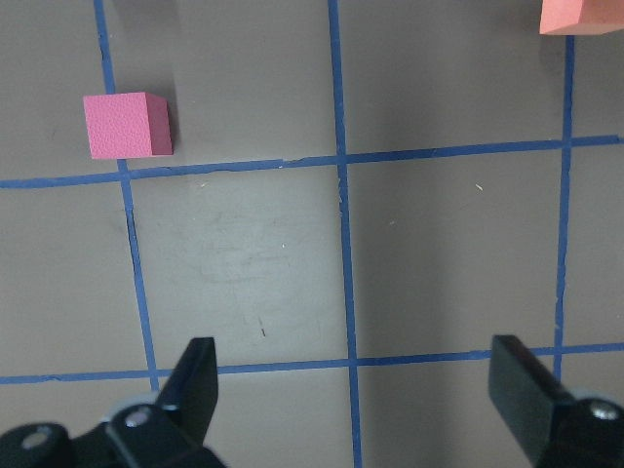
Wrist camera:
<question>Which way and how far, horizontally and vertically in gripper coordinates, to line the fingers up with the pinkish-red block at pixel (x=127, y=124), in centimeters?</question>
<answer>Move 20.1 cm to the left and 8.2 cm up.</answer>
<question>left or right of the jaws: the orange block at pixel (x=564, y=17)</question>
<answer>Should be right.</answer>
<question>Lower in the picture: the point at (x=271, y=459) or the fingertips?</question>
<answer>The point at (x=271, y=459) is lower in the picture.</answer>
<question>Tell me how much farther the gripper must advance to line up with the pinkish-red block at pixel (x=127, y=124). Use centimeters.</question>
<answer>29.2 cm from the fingertips.</answer>
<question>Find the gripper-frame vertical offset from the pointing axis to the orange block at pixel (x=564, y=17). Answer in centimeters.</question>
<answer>The TCP, moving up or down in the gripper's own frame to center on the orange block at pixel (x=564, y=17), needs to go 17.5 cm up.</answer>
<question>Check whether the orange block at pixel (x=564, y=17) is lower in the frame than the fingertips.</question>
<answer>No.</answer>
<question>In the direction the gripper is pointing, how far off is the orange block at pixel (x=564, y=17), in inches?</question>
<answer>Still 11.4 in.</answer>
